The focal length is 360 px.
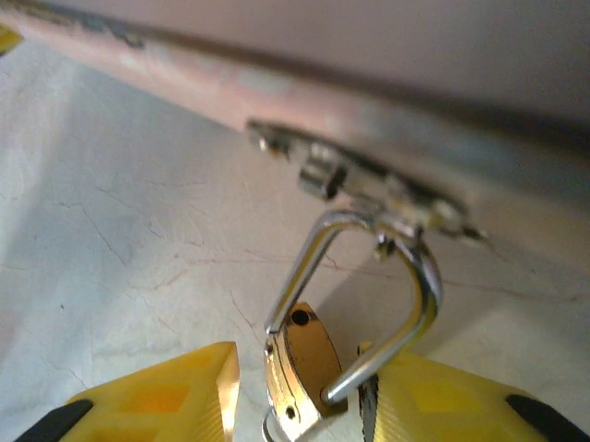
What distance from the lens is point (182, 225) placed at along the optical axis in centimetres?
15.7

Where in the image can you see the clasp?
[323,176]

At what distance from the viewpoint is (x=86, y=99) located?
22.1 cm

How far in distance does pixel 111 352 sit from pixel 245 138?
0.401 feet

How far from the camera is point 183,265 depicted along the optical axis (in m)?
0.154

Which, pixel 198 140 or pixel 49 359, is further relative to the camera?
pixel 49 359

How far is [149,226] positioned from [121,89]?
8.7 centimetres

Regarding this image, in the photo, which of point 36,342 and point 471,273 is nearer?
point 471,273

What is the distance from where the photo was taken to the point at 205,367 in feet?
0.247

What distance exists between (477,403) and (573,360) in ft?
0.119

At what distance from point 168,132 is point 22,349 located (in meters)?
0.173

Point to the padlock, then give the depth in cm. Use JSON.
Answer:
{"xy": [297, 354], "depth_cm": 9.2}

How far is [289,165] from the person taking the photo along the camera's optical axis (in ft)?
0.426

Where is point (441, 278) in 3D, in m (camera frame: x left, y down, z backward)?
(-0.041, 0.015, -0.097)

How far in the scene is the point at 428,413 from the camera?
0.061 m

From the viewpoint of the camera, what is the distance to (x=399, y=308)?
10.2cm

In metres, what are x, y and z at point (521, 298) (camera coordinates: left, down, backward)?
(-0.056, 0.019, -0.087)

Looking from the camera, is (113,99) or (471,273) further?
(113,99)

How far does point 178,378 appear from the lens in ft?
0.236
